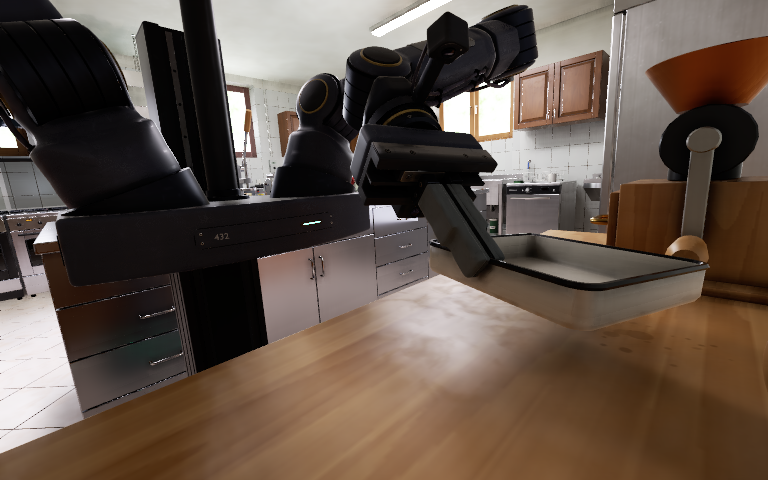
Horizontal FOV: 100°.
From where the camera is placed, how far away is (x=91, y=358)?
3.501ft

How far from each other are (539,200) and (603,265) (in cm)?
376.7

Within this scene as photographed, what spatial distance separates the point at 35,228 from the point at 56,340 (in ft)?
5.64

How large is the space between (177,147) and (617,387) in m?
0.75

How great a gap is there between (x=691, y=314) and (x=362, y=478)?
1.026ft

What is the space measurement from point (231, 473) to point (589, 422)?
0.18m

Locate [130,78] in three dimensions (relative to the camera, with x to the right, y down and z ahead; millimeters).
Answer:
(-2744, -1748, 3491)

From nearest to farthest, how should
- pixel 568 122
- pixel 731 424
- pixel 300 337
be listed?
pixel 731 424
pixel 300 337
pixel 568 122

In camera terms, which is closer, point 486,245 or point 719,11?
point 486,245

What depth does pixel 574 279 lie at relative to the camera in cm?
25.1

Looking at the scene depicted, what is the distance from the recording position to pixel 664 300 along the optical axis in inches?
7.45

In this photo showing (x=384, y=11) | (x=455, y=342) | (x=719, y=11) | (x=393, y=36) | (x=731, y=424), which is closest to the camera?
(x=731, y=424)

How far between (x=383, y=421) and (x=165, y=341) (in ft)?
4.43

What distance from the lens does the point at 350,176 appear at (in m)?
0.64

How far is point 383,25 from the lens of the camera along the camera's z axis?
11.466ft

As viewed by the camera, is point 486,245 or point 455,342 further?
point 455,342

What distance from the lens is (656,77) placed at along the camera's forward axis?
0.36 metres

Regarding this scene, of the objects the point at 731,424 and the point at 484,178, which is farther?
the point at 484,178

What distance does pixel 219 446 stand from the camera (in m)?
0.17

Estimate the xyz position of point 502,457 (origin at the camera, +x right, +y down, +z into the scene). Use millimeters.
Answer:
(55, 101, 150)

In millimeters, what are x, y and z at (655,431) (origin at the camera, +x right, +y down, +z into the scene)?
(135, 95, 160)

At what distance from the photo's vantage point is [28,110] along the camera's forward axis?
358 millimetres

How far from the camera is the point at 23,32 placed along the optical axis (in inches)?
13.37
